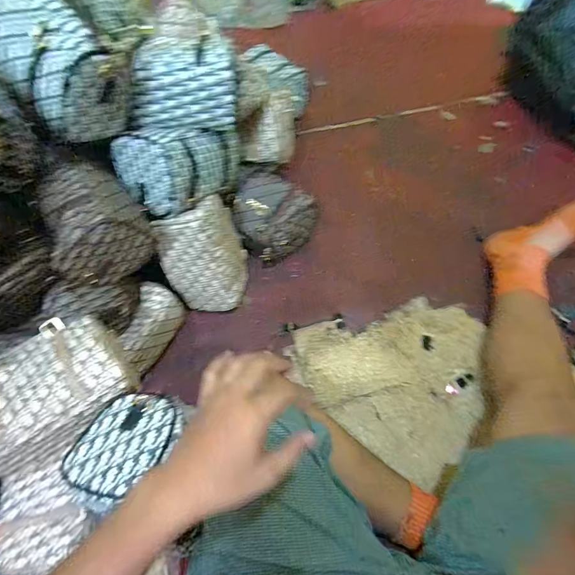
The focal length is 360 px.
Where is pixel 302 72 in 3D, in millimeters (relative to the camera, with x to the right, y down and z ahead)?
(39, -664, 1162)

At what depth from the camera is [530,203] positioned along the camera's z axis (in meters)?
1.02

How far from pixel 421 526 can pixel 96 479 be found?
439mm

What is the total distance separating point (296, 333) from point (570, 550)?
1.633 ft

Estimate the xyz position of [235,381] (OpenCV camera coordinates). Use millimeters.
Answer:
(-47, 84, 311)

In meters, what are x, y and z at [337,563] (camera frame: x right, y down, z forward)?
(0.057, 0.328, 0.412)

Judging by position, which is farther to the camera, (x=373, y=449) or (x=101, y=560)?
(x=373, y=449)

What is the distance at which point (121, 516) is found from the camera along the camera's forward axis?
25.2 centimetres

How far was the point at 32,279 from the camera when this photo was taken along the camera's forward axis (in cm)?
57.7

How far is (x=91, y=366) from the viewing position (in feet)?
1.53

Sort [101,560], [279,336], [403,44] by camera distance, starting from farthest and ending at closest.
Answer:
[403,44], [279,336], [101,560]

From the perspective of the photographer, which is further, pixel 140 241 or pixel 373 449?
pixel 373 449

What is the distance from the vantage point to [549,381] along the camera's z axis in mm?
630

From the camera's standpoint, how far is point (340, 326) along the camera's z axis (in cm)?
78.6

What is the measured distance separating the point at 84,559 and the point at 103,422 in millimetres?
211

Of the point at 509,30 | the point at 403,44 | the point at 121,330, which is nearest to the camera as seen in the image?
the point at 121,330

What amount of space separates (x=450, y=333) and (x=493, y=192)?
542mm

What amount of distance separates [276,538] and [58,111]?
615mm

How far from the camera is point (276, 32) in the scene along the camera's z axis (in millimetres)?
2024

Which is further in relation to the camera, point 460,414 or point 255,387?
point 460,414

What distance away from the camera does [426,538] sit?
1.604ft

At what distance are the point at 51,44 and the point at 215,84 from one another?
22.9 cm

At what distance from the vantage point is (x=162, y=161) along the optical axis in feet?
1.85
